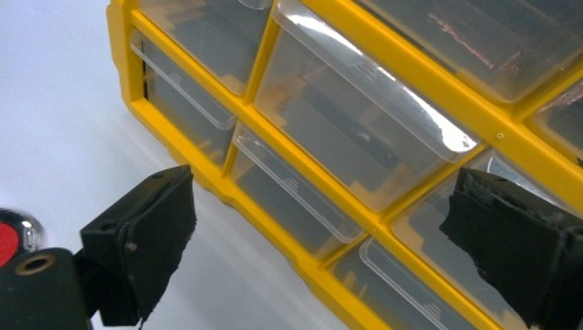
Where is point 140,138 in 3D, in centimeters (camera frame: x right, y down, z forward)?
(-15.4, -2.7, 30.5)

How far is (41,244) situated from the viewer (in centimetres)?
22.5

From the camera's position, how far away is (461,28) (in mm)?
117

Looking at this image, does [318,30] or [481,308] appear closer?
[318,30]

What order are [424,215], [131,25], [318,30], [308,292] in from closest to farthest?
[318,30], [424,215], [131,25], [308,292]

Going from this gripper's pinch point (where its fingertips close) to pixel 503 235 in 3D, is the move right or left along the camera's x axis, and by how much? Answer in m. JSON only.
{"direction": "right", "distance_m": 0.044}

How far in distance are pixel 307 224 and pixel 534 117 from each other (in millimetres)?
164

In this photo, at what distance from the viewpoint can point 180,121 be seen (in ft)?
0.922

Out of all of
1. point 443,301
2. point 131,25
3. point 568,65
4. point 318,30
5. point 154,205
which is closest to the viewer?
point 154,205

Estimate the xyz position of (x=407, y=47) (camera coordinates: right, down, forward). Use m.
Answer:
(0.050, -0.050, 0.127)

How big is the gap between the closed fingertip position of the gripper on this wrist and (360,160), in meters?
0.073

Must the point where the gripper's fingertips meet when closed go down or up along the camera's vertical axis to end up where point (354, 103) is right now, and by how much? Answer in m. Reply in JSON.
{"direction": "up", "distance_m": 0.039}

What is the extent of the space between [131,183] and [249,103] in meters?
0.147

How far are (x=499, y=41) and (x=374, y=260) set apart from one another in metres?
0.144

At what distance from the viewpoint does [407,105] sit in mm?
135

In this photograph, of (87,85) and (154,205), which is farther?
(87,85)

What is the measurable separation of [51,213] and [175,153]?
4.27 inches

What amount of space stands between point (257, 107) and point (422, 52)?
113mm

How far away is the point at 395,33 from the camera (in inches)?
5.12

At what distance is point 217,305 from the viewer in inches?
9.51

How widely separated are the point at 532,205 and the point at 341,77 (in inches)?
4.27

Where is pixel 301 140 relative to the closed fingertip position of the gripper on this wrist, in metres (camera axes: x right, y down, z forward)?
(-0.002, -0.022, 0.086)

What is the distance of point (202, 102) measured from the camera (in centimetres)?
22.7

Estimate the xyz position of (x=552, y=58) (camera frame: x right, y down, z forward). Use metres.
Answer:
(0.093, -0.038, 0.106)

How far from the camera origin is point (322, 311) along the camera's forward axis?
26.7 centimetres

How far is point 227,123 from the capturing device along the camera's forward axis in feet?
0.730

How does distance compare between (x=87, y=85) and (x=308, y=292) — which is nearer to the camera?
(x=308, y=292)
